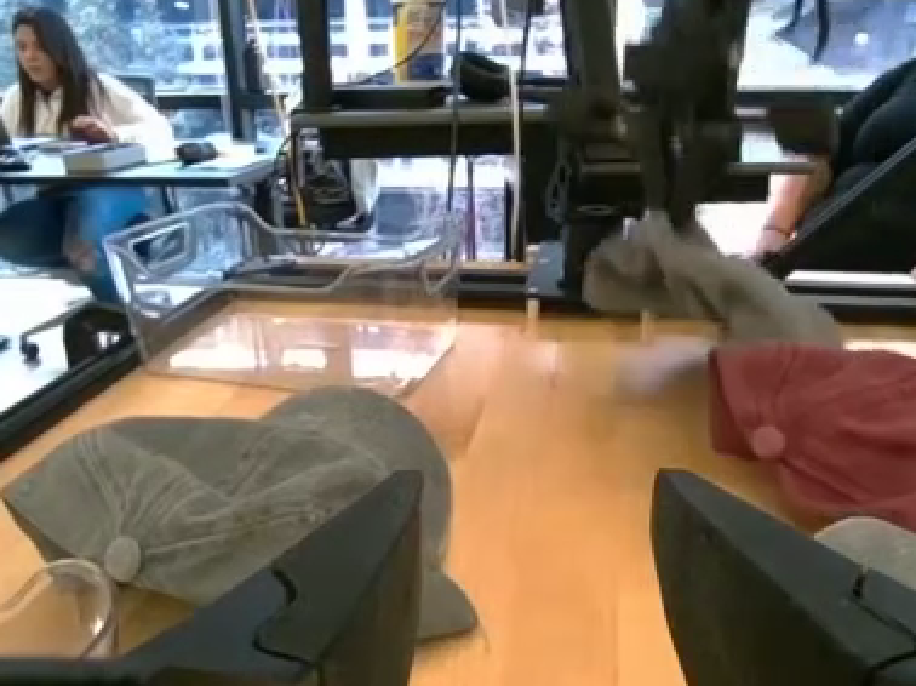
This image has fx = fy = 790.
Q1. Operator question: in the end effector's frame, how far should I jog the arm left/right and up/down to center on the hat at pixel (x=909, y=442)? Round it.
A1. Go 21 centimetres right and 11 centimetres down.

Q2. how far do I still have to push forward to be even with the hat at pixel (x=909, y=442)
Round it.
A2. Still 26 centimetres.

